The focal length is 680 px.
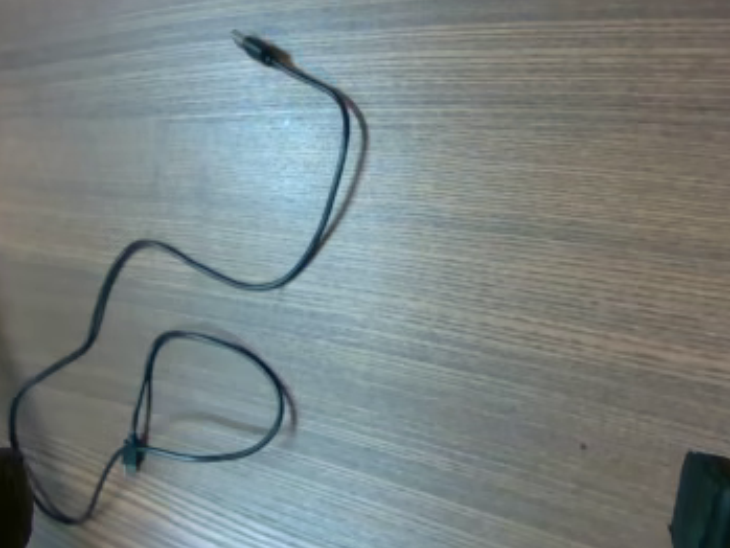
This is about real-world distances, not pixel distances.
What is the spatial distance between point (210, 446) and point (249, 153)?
0.17 m

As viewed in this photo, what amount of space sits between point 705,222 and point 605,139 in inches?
2.17

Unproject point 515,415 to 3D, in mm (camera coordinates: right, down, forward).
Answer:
(70, 66, 321)

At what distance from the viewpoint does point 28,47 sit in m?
0.47

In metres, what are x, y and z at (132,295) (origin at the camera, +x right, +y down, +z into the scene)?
(-0.147, 0.014, 0.432)

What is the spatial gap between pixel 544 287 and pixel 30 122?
37.7 cm

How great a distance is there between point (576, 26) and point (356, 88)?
114 millimetres

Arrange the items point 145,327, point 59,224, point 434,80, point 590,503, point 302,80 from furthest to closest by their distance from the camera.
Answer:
point 59,224
point 145,327
point 302,80
point 434,80
point 590,503

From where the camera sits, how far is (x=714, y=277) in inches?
11.05

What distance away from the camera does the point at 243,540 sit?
0.40 metres

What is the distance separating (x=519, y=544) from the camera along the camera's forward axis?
32.2 centimetres

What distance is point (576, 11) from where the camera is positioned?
303 millimetres

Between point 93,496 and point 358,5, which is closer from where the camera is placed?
point 358,5

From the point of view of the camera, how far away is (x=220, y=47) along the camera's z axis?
1.299 ft

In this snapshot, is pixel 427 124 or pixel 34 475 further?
pixel 34 475

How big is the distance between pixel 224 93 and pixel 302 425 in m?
0.20

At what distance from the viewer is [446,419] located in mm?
337

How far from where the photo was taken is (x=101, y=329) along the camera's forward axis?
0.45m

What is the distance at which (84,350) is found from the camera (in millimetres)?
453

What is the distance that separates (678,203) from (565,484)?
0.439ft

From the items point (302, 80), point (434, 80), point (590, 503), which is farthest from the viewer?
point (302, 80)

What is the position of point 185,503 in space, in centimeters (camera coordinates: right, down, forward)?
(-10.8, 13.7, 41.5)

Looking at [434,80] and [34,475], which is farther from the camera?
[34,475]
